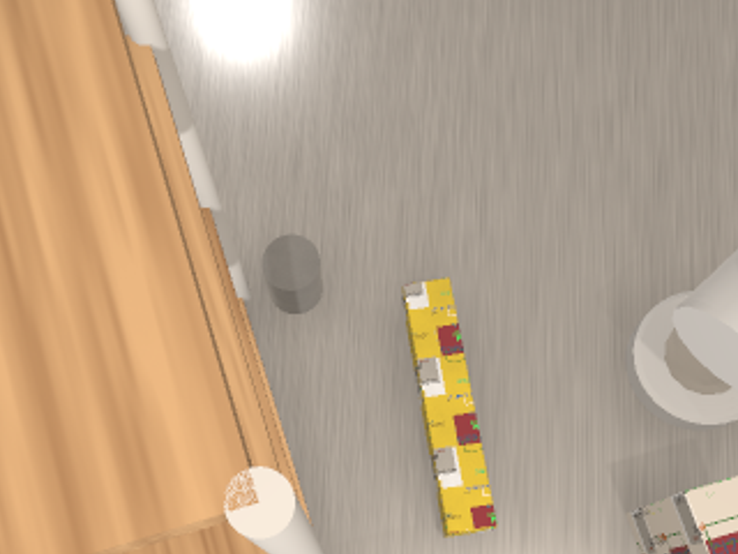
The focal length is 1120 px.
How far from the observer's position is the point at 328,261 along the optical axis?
3.164ft

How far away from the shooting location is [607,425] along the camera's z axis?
926 mm

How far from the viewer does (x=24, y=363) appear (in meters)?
0.258

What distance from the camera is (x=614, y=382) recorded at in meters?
0.937

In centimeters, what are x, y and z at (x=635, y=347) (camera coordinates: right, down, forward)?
(20.7, 5.6, 91.2)

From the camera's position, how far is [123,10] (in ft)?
1.624

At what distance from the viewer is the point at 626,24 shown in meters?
1.030

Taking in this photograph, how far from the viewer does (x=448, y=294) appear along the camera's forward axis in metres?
0.912

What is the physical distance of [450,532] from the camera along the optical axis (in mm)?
858

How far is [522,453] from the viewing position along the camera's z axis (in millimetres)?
919
